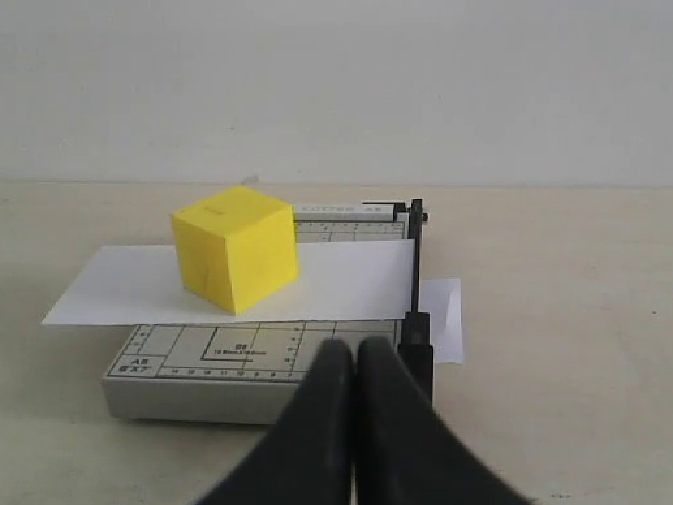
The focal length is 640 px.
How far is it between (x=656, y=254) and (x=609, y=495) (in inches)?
10.60

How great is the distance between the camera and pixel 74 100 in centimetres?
71.0

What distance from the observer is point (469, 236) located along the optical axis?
59.2cm

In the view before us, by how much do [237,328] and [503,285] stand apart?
8.67 inches

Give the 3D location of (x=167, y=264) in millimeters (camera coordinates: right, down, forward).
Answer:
(-132, 9, 510)

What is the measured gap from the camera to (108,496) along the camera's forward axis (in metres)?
0.37

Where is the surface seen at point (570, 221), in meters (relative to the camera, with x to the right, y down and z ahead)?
(0.223, -0.029, 0.605)

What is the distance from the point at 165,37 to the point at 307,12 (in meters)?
0.15

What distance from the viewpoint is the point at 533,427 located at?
38.9 cm

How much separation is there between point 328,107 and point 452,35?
145 mm

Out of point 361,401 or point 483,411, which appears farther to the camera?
point 483,411

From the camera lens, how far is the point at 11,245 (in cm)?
63.2

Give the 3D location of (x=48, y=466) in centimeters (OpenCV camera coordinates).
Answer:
(-16.6, 12.3, 38.9)

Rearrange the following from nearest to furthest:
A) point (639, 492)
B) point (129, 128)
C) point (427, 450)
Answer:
point (427, 450) → point (639, 492) → point (129, 128)

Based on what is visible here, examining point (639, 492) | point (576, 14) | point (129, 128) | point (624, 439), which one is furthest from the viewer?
point (129, 128)

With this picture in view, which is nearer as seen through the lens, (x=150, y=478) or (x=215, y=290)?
(x=150, y=478)

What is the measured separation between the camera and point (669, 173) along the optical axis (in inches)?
25.35

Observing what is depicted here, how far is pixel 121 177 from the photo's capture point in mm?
752

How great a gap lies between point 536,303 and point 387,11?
311 mm

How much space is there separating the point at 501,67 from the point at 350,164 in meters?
0.19

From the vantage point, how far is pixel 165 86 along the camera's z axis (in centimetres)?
68.3

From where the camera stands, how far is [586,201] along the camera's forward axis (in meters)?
0.64

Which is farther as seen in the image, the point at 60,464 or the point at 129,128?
the point at 129,128
